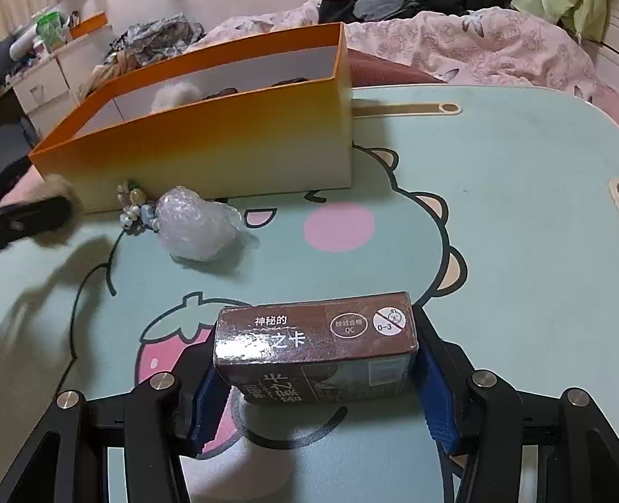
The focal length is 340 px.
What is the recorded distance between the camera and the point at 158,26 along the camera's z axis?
1.026 metres

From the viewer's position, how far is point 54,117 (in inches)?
42.38

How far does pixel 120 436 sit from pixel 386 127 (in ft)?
0.700

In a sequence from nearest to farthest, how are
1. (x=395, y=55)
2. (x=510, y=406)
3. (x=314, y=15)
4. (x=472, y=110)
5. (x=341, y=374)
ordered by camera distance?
1. (x=510, y=406)
2. (x=341, y=374)
3. (x=472, y=110)
4. (x=395, y=55)
5. (x=314, y=15)

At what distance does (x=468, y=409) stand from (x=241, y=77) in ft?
0.901

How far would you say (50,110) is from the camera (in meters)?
1.047

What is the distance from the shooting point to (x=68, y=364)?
0.140m

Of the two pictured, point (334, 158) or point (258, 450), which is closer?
point (258, 450)

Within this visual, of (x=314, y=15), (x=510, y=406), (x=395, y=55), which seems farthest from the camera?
(x=314, y=15)

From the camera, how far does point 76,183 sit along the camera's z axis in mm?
202

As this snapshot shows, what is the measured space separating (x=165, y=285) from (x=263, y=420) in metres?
0.086

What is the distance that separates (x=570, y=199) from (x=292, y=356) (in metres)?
0.155

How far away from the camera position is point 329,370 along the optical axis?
0.092 m

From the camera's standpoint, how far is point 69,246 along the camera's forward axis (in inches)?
8.10

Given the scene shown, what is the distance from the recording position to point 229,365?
9.1 centimetres

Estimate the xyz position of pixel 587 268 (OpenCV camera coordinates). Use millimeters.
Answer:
(120, 9, 111)

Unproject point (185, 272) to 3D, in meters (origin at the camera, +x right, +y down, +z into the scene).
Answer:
(-0.062, 0.011, 0.163)

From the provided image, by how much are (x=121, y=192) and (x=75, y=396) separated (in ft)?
0.534

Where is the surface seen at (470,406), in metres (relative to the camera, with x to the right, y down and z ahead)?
(0.038, 0.038, 0.069)

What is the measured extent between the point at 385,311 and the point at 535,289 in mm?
72

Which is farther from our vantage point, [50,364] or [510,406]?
[50,364]

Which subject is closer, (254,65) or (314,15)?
(254,65)

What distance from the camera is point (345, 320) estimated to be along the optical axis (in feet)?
0.309
